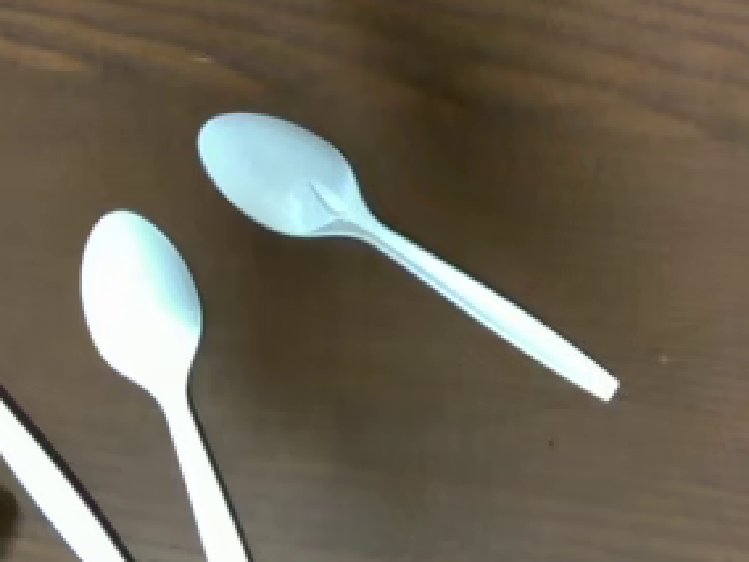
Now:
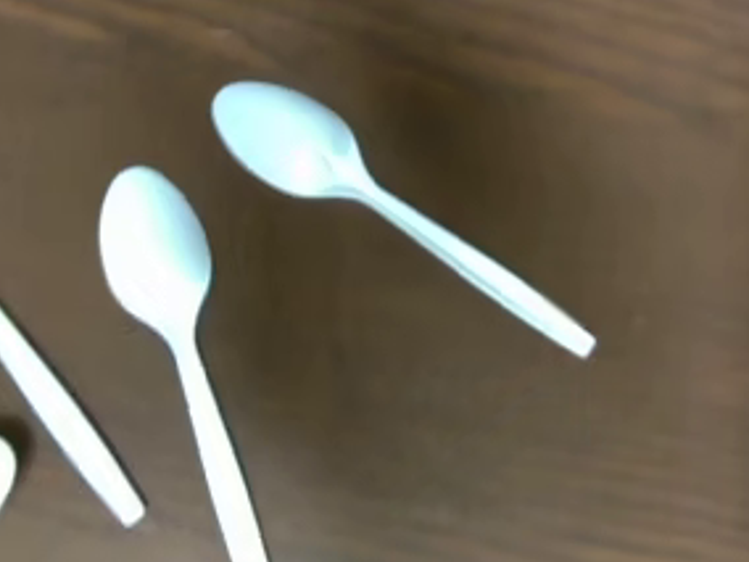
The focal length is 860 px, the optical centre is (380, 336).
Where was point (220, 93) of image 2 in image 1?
[205, 126]
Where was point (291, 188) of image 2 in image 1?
[285, 227]
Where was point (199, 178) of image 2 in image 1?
[186, 219]
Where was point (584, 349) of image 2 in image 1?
[607, 392]
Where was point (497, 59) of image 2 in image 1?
[504, 75]
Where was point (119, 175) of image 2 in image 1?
[101, 220]
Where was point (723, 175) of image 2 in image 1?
out of view
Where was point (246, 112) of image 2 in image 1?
[233, 146]
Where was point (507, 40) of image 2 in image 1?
[515, 54]
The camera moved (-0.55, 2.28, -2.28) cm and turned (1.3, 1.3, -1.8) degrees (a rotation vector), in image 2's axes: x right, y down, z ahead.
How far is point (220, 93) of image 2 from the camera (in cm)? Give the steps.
Same point in image 1: (205, 126)
Lens distortion: small
Corrected for the turn = (205, 126) rotated by (-1.3, -1.3, 1.8) degrees = (192, 140)
Parallax in y = 140 - 93 = 47 px
Pixels from centre = 140 - 336 = -196 px
Depth = (focal length * move down - pixels from centre * move ahead) / parallax = (860 * 2.28 - (-196) * (-2.28)) / 47 = (1960.8 - 446.88) / 47 = 1513.92 / 47 = 32.2 cm
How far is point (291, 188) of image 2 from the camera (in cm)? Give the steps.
Same point in image 1: (285, 227)
Lens distortion: small
Corrected for the turn = (285, 227) rotated by (-1.3, -1.3, 1.8) degrees = (269, 243)
Parallax in y = 243 - 188 = 55 px
Pixels from centre = 243 - 336 = -93 px
Depth = (focal length * move down - pixels from centre * move ahead) / parallax = (860 * 2.28 - (-93) * (-2.28)) / 55 = (1960.8 - 212.04) / 55 = 1748.76 / 55 = 31.8 cm
